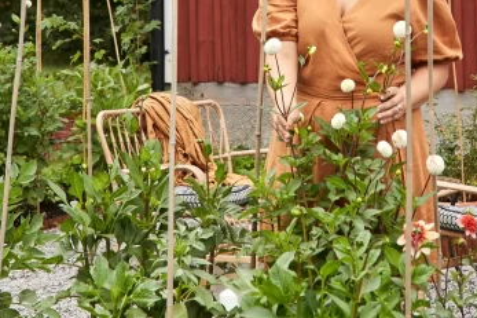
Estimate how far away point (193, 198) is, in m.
5.043
